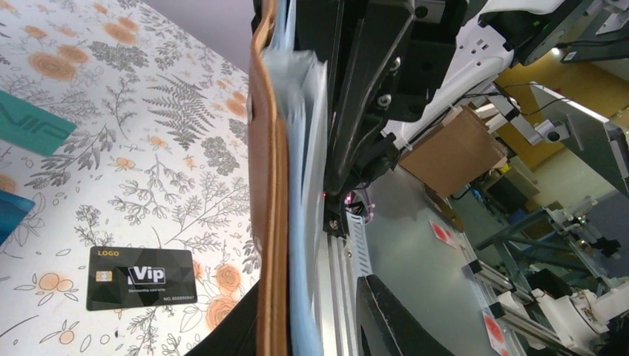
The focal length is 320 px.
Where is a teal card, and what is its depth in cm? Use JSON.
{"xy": [33, 129], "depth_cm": 29.1}
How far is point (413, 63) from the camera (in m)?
0.17
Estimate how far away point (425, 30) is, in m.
0.16
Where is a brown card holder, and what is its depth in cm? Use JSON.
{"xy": [274, 293], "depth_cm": 6.1}
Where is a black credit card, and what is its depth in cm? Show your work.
Pixel: (140, 277)
Edges: (142, 248), (142, 306)
Size in the image = 306 - 248 = 58 px
True size ≈ 5.1 cm
Depth = focal length · true size / size in the image = 320 · 5.1 / 58 = 28.1 cm
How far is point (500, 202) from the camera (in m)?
5.14
